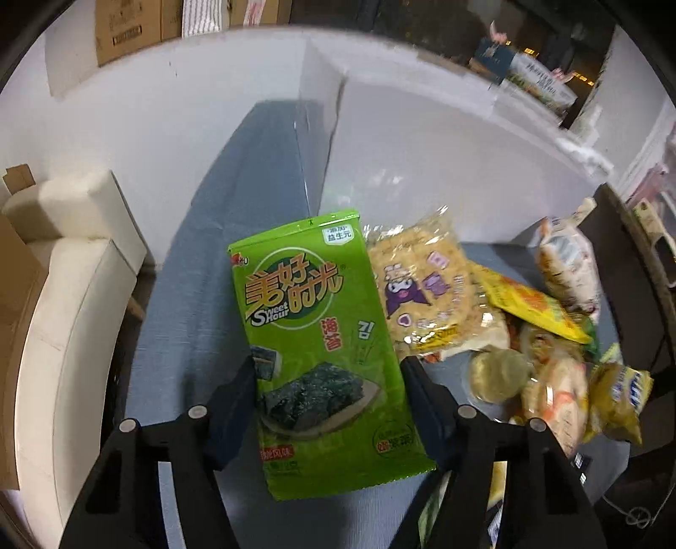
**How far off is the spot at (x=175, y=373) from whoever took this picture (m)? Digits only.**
0.125

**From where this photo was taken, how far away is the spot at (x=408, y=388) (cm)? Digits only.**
9.6

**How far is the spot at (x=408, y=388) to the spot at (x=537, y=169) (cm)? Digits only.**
18.6

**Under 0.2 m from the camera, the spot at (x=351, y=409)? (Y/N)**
Y

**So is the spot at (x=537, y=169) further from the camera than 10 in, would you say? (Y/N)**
N

